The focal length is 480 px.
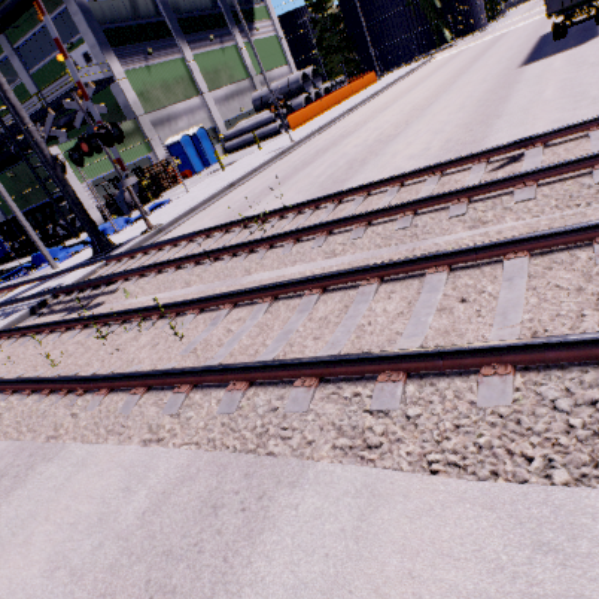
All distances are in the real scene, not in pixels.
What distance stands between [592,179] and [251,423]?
225 inches

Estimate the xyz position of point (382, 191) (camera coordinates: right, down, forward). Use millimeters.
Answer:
(1856, -2361, 10609)

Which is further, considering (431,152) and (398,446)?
(431,152)

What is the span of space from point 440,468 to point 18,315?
45.7ft

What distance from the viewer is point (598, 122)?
817 cm

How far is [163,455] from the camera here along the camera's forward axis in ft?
16.5

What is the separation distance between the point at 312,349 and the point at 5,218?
1438 inches

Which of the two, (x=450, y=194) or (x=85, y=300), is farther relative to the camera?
(x=85, y=300)

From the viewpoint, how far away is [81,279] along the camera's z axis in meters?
15.6

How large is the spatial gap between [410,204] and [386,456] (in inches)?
218

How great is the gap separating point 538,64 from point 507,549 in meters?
20.7

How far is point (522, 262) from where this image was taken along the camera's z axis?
5.17 metres

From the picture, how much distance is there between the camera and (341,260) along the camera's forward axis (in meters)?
8.10

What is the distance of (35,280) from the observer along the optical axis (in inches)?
739

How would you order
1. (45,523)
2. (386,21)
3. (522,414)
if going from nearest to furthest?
(522,414)
(45,523)
(386,21)

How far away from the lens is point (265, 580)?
3145 millimetres

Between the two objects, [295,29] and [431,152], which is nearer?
[431,152]

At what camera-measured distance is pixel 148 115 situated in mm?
36544

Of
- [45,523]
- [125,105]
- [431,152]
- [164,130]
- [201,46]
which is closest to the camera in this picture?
[45,523]

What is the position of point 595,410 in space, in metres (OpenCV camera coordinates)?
(2.03, 0.76, 3.12)

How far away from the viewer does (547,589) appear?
2.37m

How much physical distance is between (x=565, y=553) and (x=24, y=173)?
3604 cm

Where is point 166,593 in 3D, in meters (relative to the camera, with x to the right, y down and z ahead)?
(-0.96, 2.14, 3.40)
